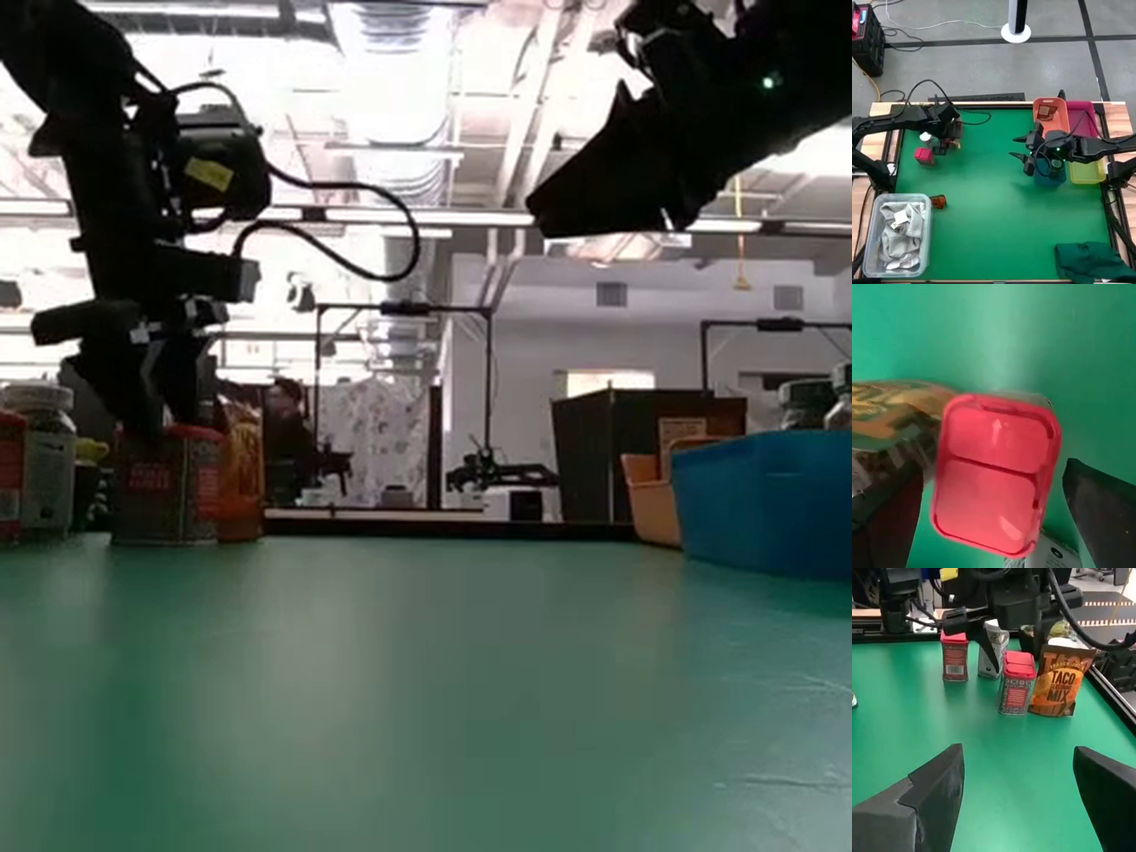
What move do the gripper fingers need, in their own frame, to reach the taco mix packet at pixel [864, 413]? -> 4.8 cm left, 2.9 cm up and 0.9 cm back, gripper frame.
Depth to the red-lidded spice jar at pixel [994, 473], please. -> Close to 10.1 cm.
